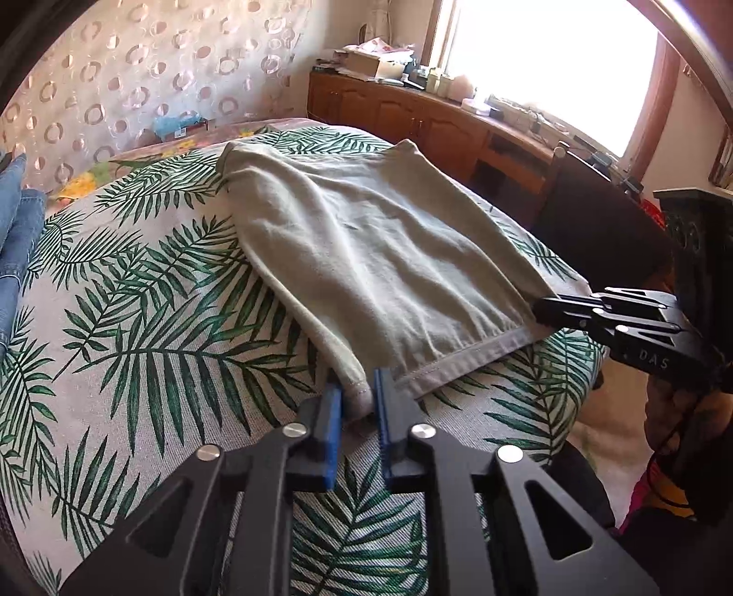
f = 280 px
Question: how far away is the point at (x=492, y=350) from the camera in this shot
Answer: 5.9 in

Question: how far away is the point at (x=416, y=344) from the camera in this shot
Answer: 5.5 in

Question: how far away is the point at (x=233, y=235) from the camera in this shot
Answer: 7.4 in

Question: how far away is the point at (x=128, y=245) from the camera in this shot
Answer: 6.6 in

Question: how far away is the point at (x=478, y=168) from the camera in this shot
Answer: 44.4 in

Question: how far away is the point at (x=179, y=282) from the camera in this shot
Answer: 6.0 in

